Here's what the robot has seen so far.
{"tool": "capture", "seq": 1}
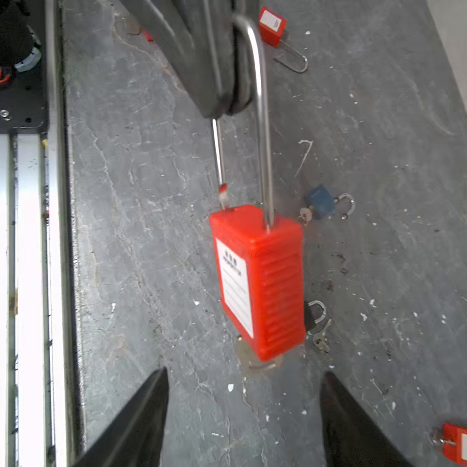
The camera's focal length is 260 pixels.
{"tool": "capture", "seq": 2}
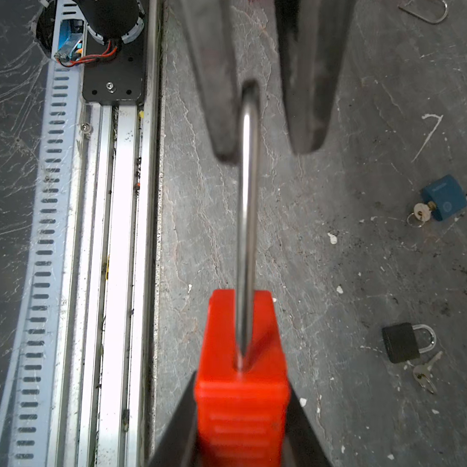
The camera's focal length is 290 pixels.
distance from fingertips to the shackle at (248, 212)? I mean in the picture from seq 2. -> The gap is 6.4cm.
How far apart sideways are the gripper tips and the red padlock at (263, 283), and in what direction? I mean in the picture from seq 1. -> It comes to 0.7cm to the right.
